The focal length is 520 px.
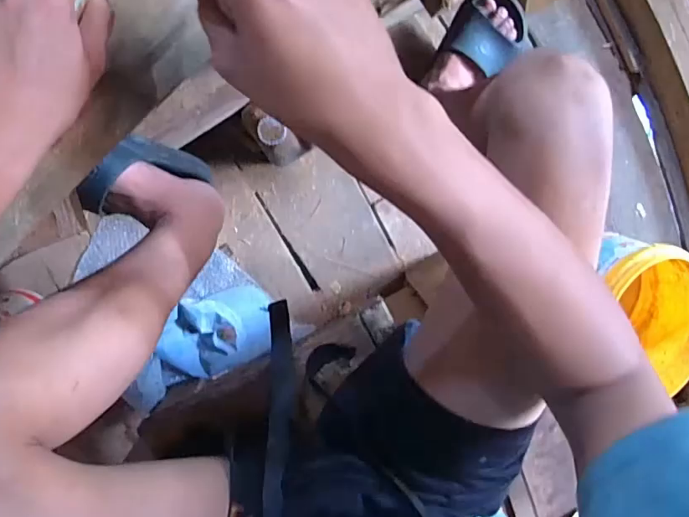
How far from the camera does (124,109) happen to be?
0.950 ft

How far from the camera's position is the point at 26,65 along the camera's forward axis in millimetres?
204

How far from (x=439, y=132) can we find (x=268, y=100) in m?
0.08

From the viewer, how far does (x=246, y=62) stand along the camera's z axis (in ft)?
0.68

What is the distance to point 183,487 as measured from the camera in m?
0.35

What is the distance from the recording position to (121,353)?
1.106ft

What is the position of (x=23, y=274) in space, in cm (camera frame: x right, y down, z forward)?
(-67.8, 4.0, 94.7)

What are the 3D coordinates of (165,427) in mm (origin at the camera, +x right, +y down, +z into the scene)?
(-193, 195, 538)

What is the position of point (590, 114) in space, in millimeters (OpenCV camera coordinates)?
(164, -85, 295)

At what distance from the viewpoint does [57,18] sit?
0.690 feet

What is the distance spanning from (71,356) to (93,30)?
203 mm

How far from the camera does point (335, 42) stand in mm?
206

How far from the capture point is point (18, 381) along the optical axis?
0.25 meters

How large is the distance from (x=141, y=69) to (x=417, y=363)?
0.989ft

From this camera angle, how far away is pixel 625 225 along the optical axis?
1.04 meters
